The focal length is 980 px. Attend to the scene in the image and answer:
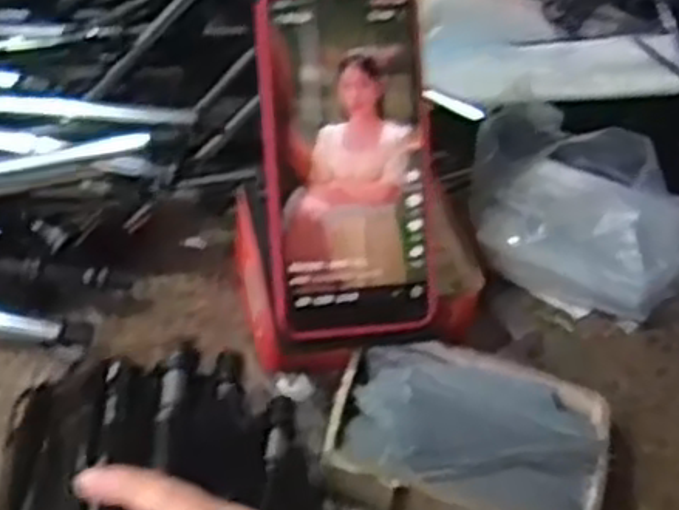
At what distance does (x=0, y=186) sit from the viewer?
49.1 cm

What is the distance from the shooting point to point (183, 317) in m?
0.547

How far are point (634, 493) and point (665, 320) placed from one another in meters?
0.131

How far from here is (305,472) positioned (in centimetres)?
48.4

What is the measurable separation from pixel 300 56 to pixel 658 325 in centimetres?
28.1

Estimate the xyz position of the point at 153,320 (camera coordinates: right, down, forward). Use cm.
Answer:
(-10.4, 3.7, 54.4)

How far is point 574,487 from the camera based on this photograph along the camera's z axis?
1.519 ft

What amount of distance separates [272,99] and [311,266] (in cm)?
8.0

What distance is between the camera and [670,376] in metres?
0.548

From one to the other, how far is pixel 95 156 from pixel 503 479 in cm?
24.9

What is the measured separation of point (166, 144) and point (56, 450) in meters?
0.155

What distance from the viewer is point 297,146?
0.455m

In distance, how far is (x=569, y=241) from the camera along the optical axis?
1.812 ft

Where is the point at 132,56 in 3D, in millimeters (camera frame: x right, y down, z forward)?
(-128, -122, 593)

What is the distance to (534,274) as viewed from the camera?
55.5 cm

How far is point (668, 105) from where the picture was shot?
669 mm

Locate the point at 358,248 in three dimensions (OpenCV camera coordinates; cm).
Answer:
(0.8, -0.3, 46.7)

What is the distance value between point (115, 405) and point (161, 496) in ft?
0.203
